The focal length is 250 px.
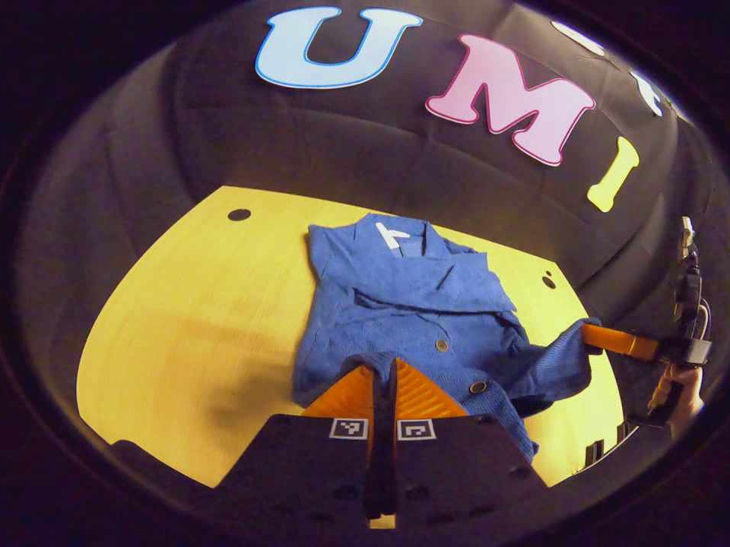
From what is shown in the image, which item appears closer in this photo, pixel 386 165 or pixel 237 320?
pixel 237 320

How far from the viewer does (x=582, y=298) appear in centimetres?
69.9

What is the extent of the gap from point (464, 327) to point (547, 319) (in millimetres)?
272

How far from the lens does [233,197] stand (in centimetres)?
54.1

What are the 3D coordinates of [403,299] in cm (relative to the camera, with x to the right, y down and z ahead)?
(6.0, 4.7, 37.4)

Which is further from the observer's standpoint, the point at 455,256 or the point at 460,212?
the point at 460,212

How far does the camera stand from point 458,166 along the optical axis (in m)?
0.48

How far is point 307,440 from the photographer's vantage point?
0.06m

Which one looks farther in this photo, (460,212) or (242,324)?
(460,212)

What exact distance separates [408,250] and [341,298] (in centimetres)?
20.4

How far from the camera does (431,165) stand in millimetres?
492

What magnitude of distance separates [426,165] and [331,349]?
0.47m

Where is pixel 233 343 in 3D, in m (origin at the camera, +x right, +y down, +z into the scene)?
(-0.180, 0.105, 0.283)

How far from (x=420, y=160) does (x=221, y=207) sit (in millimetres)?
489

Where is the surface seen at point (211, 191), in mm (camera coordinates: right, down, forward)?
(-460, -278, 577)

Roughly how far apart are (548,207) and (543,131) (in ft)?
0.84

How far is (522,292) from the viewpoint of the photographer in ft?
1.64

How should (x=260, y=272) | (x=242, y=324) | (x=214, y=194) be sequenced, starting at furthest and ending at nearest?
(x=214, y=194) → (x=260, y=272) → (x=242, y=324)

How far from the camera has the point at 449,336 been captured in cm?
35.5

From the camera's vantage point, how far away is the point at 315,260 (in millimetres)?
398

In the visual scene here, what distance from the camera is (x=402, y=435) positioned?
66 millimetres

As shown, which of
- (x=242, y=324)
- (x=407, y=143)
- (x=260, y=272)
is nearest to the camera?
(x=242, y=324)

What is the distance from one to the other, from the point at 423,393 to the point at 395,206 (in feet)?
1.86
